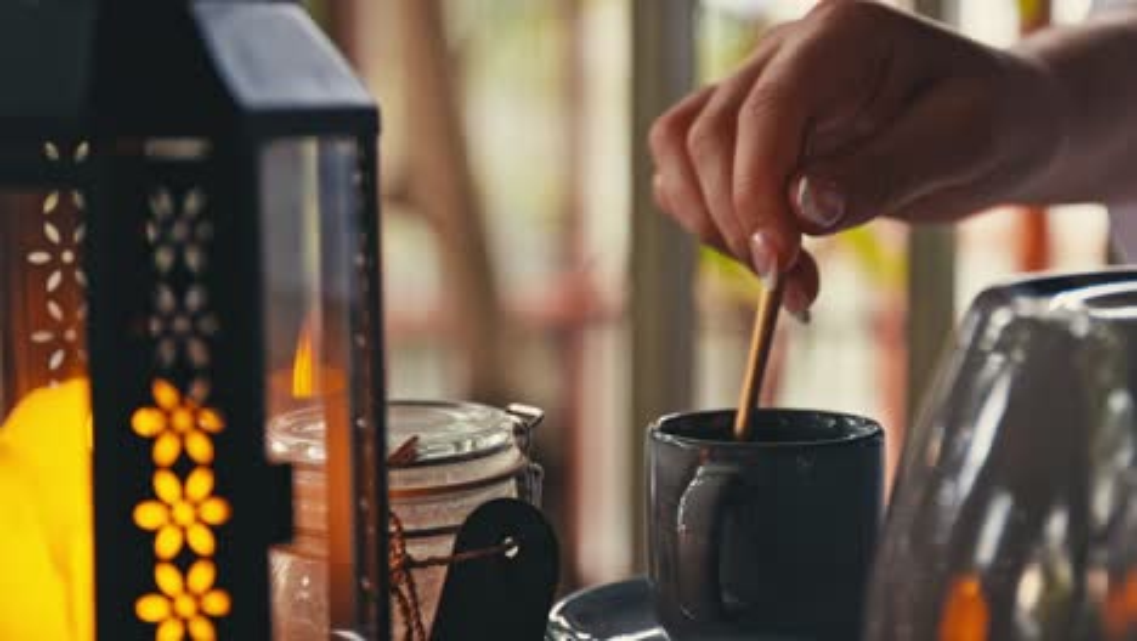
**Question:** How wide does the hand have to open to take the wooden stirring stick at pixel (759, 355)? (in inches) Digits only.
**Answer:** 0.3

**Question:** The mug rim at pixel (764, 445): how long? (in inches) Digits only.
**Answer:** 3.3

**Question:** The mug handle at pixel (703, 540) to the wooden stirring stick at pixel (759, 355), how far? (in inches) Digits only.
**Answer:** 3.2

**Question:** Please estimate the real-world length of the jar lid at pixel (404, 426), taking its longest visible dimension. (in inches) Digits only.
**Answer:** 3.3

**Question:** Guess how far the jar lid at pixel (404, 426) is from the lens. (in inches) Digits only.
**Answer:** 33.8

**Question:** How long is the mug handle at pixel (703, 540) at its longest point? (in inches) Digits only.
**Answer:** 2.1

